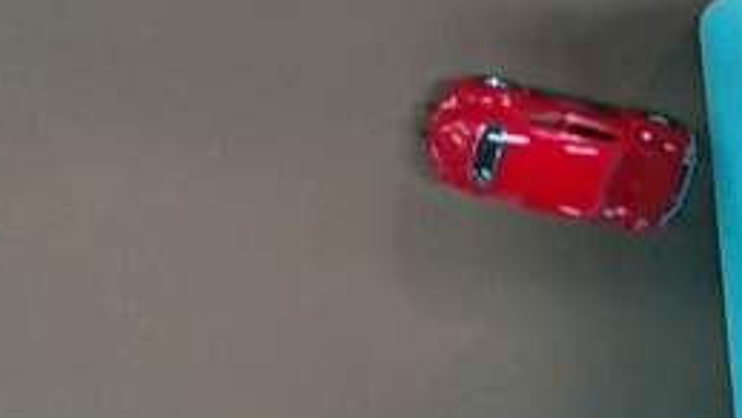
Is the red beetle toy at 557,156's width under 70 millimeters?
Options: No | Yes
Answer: Yes
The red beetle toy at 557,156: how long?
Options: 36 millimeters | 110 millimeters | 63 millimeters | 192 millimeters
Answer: 110 millimeters
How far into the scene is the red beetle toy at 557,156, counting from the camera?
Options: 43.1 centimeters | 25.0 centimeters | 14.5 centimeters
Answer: 43.1 centimeters
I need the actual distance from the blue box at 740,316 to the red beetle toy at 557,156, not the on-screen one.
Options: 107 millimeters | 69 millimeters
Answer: 107 millimeters
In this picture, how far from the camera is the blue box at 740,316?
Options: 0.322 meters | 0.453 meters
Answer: 0.453 meters
